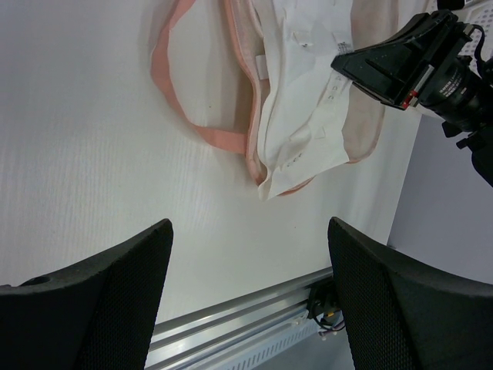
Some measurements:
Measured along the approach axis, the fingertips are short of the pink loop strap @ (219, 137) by 150 mm.
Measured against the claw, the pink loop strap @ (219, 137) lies left.
